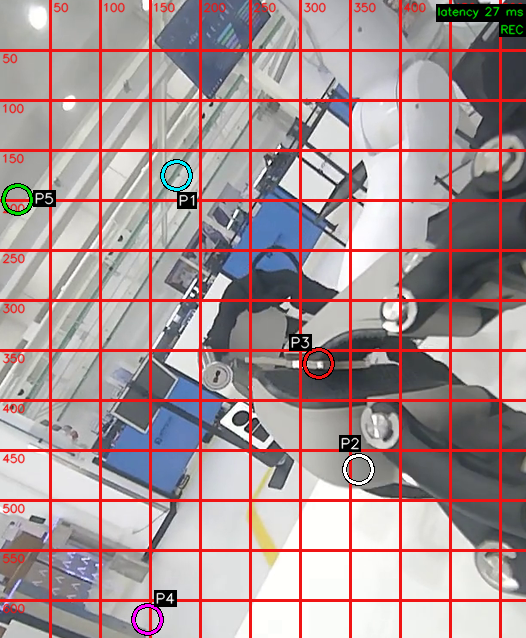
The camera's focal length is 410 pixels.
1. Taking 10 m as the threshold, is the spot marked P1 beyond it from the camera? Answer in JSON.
{"result": false}
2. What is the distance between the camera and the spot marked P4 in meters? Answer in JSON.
{"result_m": 3.12}
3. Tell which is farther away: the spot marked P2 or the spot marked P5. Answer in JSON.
{"result": "spot marked P5"}
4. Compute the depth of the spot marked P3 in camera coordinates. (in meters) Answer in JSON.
{"result_m": 0.12}
